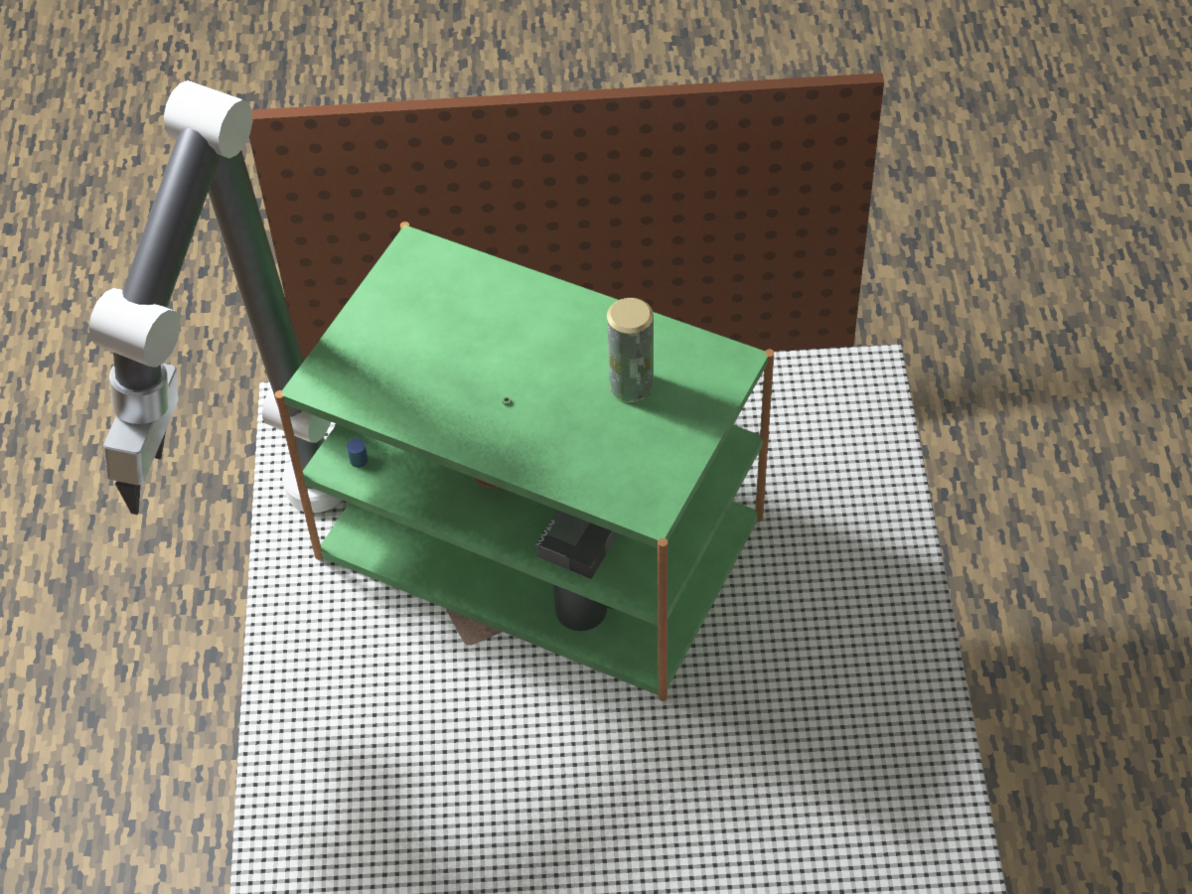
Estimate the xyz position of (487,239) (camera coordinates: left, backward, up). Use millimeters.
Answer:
(172, -3187, 327)

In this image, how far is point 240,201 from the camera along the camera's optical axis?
7.389ft

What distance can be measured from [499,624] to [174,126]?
79.5 cm

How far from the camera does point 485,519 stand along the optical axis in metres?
2.501

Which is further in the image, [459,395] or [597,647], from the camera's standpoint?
[597,647]

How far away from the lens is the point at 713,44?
4.274 metres

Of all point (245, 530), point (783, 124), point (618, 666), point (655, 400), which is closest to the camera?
point (655, 400)

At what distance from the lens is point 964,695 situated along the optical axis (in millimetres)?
2541

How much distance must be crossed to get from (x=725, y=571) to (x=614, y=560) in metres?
0.236

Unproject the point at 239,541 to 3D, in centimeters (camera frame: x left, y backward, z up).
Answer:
(62.2, -353.2, -16.6)

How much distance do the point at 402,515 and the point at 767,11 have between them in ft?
7.135

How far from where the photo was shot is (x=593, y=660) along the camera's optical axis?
256.6 centimetres

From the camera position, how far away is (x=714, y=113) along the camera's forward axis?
2998 millimetres

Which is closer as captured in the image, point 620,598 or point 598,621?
point 620,598

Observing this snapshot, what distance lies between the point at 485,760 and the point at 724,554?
422mm

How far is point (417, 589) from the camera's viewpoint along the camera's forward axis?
263.8 cm

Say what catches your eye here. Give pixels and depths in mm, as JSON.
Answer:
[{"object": "box", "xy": [574, 543], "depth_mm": 2440}]

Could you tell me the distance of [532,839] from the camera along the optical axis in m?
2.437
